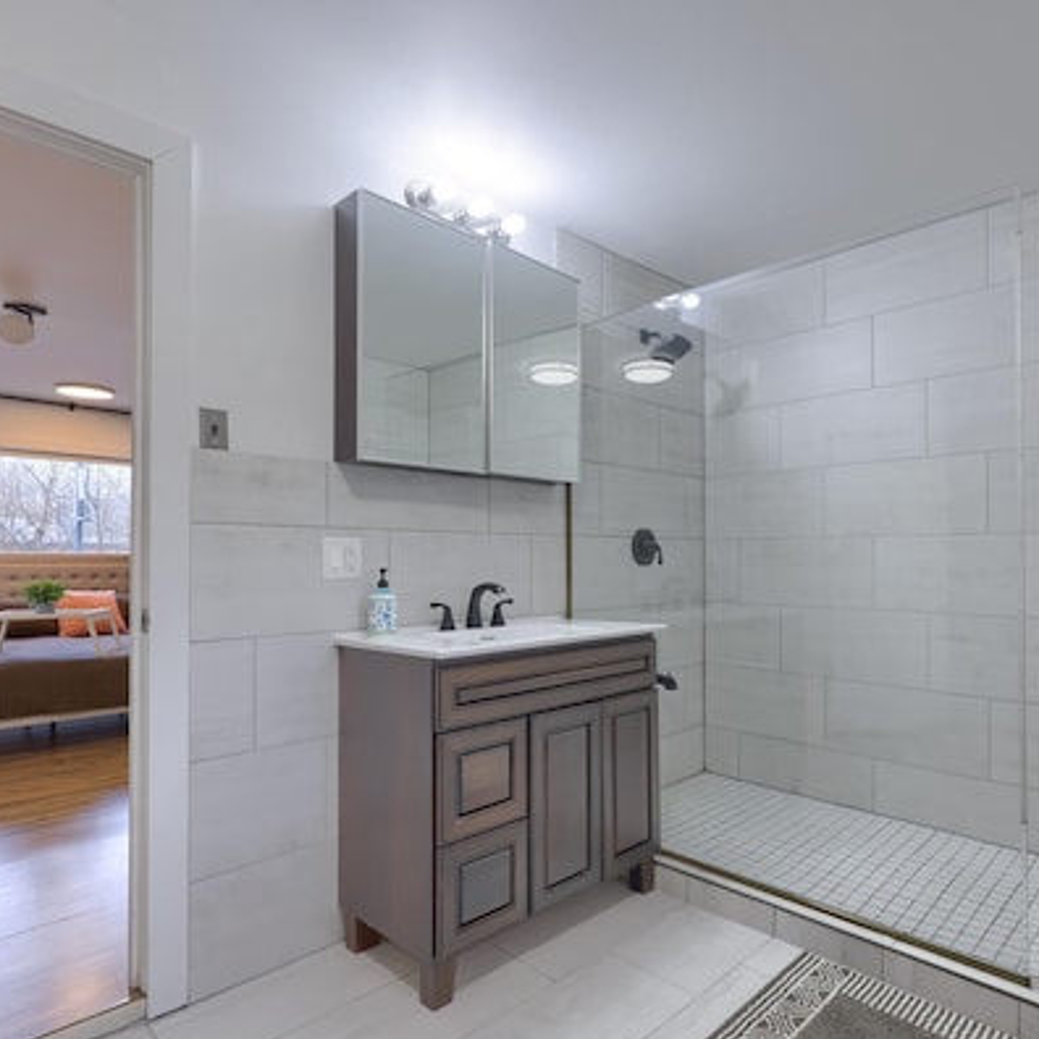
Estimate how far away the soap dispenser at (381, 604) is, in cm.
208.0
